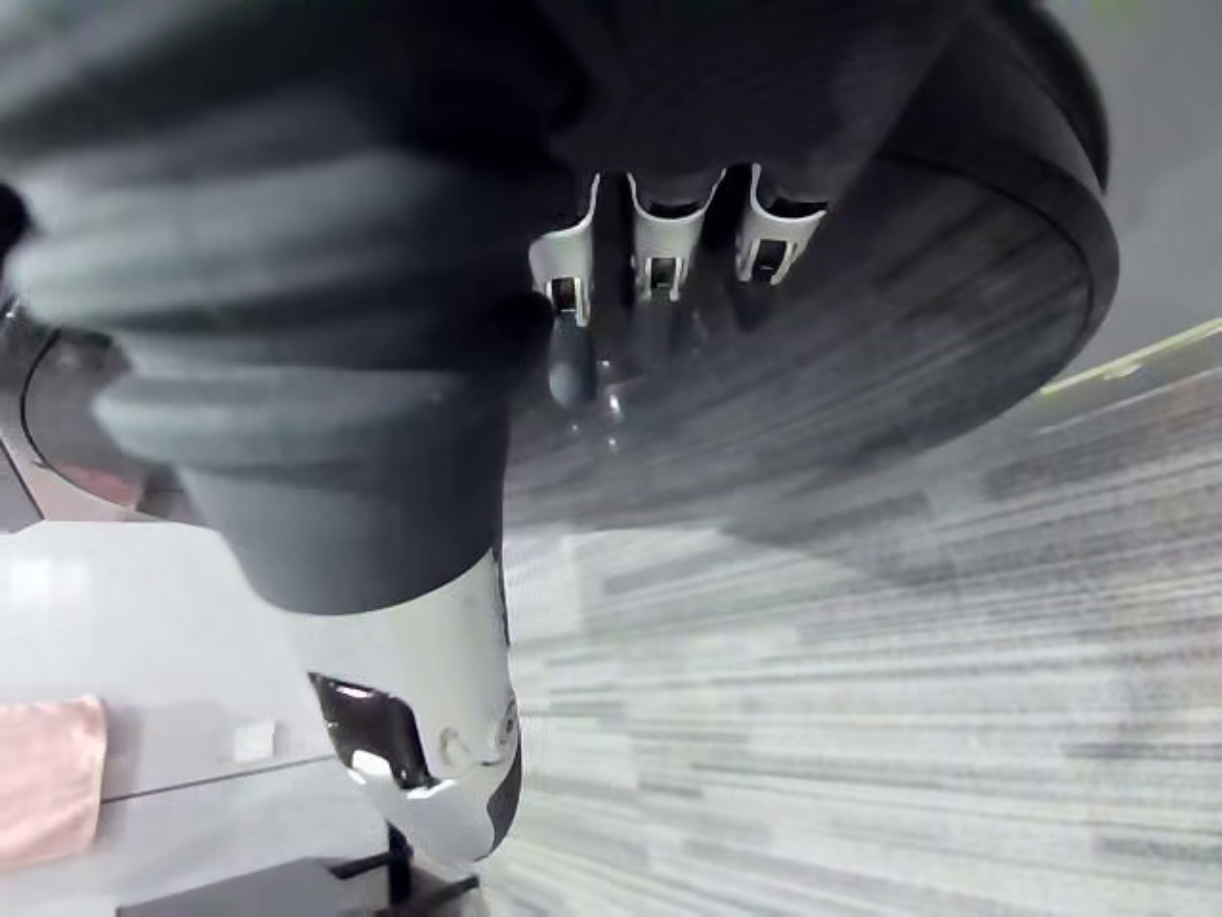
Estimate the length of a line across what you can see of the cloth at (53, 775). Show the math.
Actual span ≈ 28.2 cm
Opposite edges: (53, 703), (53, 858)
Span in the image = 858 - 703 = 155 px
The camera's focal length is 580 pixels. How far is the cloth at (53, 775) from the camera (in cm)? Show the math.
Distance from the camera = focal length * actual span / span in the image = 580 * 28.2 / 155 = 105.5 cm
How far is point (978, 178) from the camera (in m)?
0.142
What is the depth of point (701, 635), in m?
0.771
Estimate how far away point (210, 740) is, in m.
1.260
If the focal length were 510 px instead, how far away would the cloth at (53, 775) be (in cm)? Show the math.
Distance from the camera = focal length * actual span / span in the image = 510 * 28.2 / 155 = 92.8 cm
